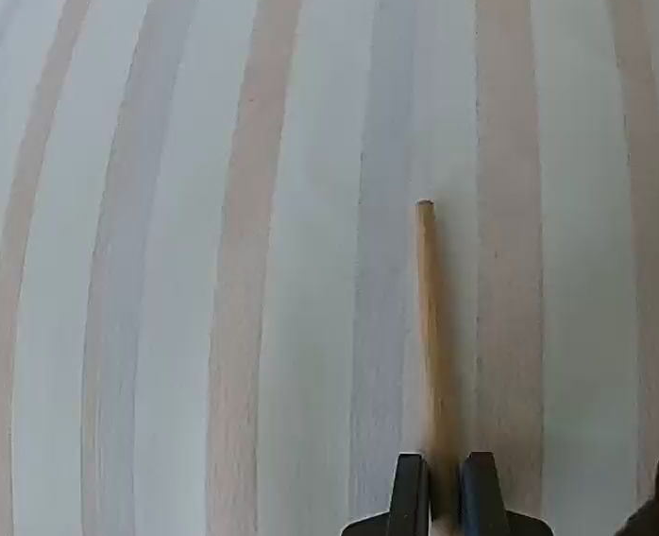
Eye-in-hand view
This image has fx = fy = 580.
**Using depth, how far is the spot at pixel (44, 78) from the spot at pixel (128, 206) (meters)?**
0.065 m

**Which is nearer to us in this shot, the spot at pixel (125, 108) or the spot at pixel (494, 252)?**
the spot at pixel (494, 252)

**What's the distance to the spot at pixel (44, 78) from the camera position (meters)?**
0.171 m

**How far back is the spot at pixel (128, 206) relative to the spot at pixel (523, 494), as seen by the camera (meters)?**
0.033 m

